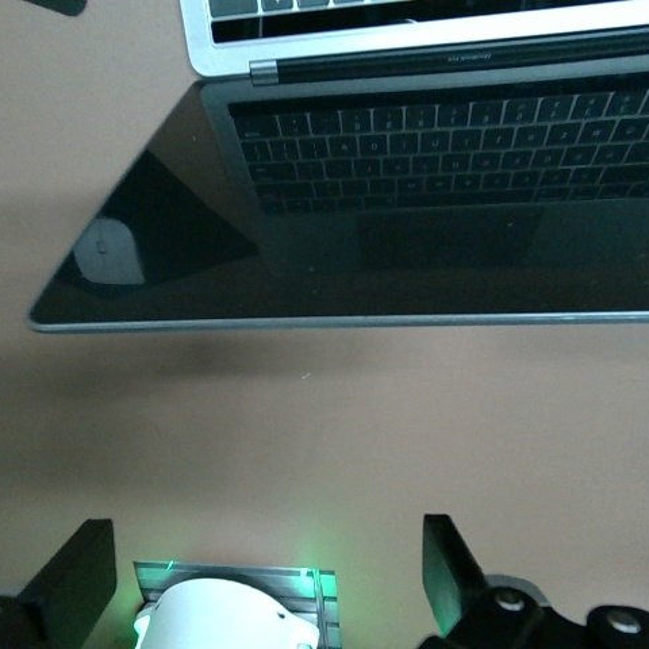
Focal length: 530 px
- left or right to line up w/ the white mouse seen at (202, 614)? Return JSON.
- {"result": "left"}
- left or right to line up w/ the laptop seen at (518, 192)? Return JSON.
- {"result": "right"}
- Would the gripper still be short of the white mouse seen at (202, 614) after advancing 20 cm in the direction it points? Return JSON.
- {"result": true}
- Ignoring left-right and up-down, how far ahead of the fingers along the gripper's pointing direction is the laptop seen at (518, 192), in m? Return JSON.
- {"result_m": 0.013}
